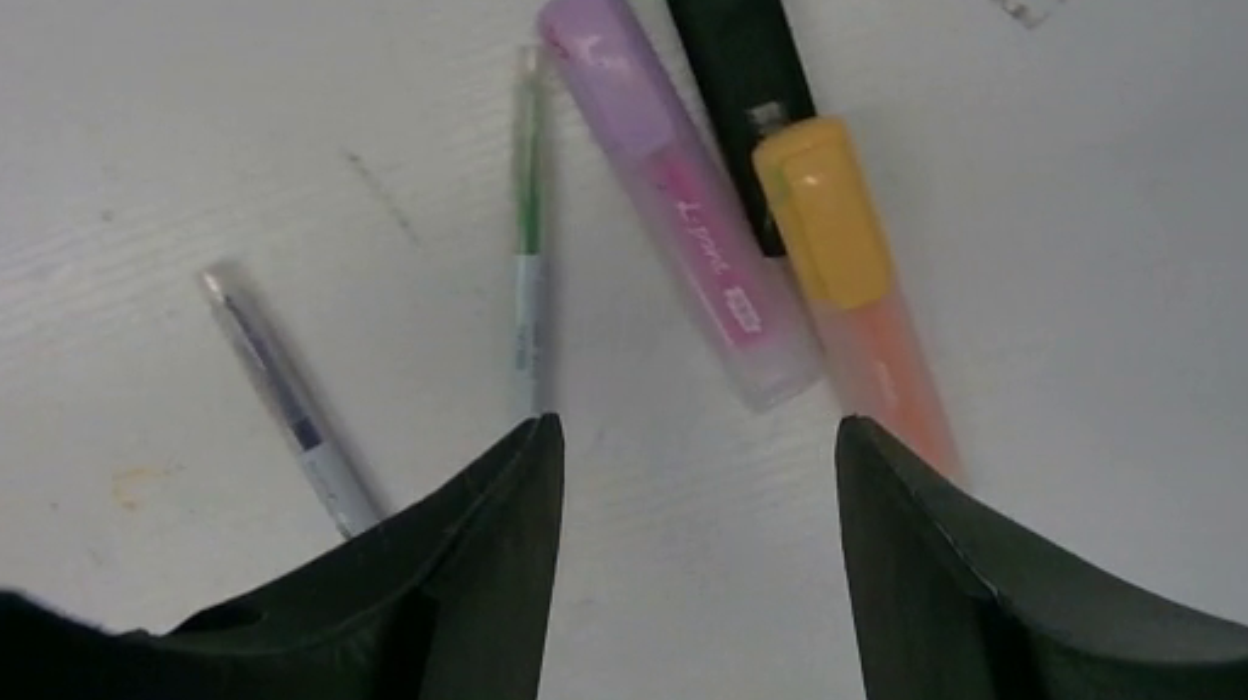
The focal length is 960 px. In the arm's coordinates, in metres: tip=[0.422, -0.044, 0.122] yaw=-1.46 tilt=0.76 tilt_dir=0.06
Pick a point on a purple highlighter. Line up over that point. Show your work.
Purple highlighter: at (743, 302)
Where the gripper would land: (683, 294)
Gap right in the image ≈ 0.015 m
Gap up in the image ≈ -0.001 m
Image right, in the arm's axes = (cos(yaw), sin(yaw)) = (cos(-1.46), sin(-1.46)) = (0.111, -0.994)
Image up, in the arm's axes = (-sin(yaw), cos(yaw)) = (0.994, 0.111)
Move = gap right × image right + gap up × image up = 0.015 × (0.111, -0.994) + (-0.001) × (0.994, 0.111) = (0.001, -0.015) m
Goal = tip + move = (0.422, -0.044) + (0.001, -0.015) = (0.423, -0.059) m
Distance to move = √(0.001² + (-0.015)²) = 0.015 m
Lined up already (within 0.02 m)? 0.015 < 0.02, so yes
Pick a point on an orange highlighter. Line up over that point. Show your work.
Orange highlighter: at (808, 164)
Where the gripper would land: (683, 294)
Gap right in the image ≈ 0.029 m
Gap up in the image ≈ 0.035 m
Image right, in the arm's axes = (cos(yaw), sin(yaw)) = (cos(-1.46), sin(-1.46)) = (0.111, -0.994)
Image up, in the arm's axes = (-sin(yaw), cos(yaw)) = (0.994, 0.111)
Move = gap right × image right + gap up × image up = 0.029 × (0.111, -0.994) + 0.035 × (0.994, 0.111) = (0.038, -0.025) m
Goal = tip + move = (0.422, -0.044) + (0.038, -0.025) = (0.460, -0.069) m
Distance to move = √(0.038² + (-0.025)²) = 0.045 m
Lined up already (within 0.02 m)? 0.045 ≥ 0.02, so no
